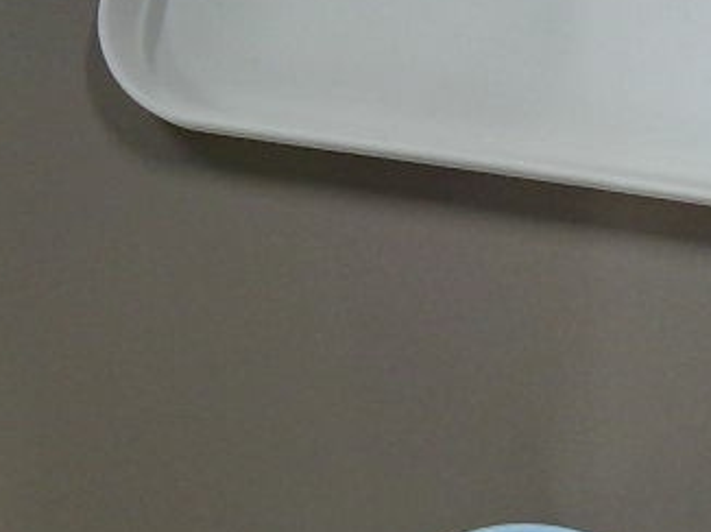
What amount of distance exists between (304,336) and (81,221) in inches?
2.83

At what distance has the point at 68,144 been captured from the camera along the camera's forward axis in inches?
11.70

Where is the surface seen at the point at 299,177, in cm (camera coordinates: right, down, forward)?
(-1.6, -2.5, 29.1)

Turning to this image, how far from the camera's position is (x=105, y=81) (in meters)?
0.301

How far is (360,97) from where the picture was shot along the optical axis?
0.295 metres

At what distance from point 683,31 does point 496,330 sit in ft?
0.348

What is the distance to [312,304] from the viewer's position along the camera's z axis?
282 millimetres

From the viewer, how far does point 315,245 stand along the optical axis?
0.286 metres

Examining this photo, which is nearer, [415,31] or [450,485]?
[450,485]

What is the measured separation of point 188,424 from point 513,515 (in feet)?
0.298

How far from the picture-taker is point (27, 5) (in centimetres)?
30.8

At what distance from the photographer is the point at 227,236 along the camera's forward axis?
28.8 centimetres

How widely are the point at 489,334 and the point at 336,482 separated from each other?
58 mm

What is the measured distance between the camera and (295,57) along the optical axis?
29.9cm

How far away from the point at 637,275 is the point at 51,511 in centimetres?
17.1

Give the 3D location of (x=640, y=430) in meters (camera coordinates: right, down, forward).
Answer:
(0.077, 0.045, 0.268)

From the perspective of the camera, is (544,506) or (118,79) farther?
(118,79)

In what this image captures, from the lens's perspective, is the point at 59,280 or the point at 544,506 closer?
the point at 544,506

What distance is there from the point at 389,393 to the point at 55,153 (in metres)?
0.119

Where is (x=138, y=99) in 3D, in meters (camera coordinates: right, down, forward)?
(-0.061, -0.047, 0.288)

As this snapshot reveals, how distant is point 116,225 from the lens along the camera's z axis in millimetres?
291
